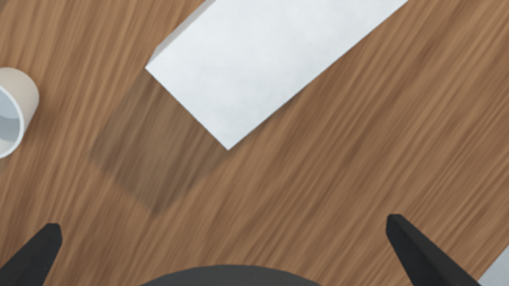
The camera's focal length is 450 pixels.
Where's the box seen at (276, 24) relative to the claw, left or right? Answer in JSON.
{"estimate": "right"}
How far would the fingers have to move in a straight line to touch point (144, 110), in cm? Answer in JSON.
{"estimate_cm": 37.2}
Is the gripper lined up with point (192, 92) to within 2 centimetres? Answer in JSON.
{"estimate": false}
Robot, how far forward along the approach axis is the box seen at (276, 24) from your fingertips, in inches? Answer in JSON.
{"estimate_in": 10.4}
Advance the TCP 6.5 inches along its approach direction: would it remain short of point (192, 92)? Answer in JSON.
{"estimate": true}
